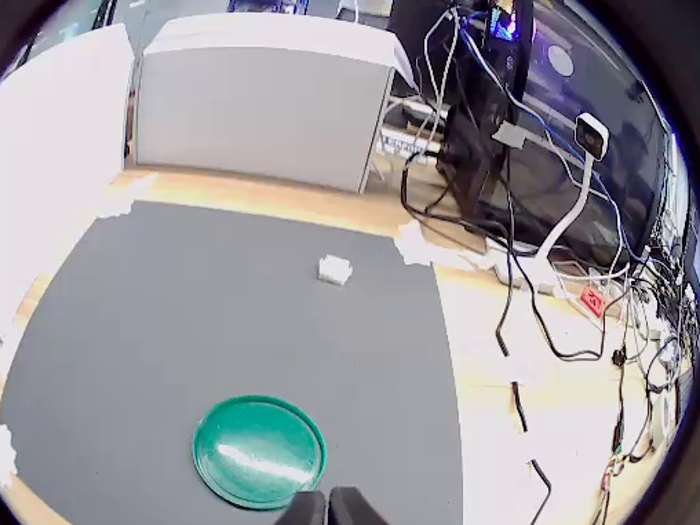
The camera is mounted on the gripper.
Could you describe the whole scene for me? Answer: A grey mat is taped to a light wooden table, with a round green dish or lid and a small white block on it. White panels stand along the left and back edges. On the right, a tangle of cables runs in front of a dark screen.
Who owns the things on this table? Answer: The photo can't tell me that.
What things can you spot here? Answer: A green round dish or lid, a small white block, a grey mat, white panels, cables and a dark screen.
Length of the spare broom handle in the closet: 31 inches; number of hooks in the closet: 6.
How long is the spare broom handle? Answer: 31 inches
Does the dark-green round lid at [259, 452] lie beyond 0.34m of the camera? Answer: Nope
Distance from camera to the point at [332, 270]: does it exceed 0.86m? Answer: Nope
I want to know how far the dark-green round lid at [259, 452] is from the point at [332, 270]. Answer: 0.19m
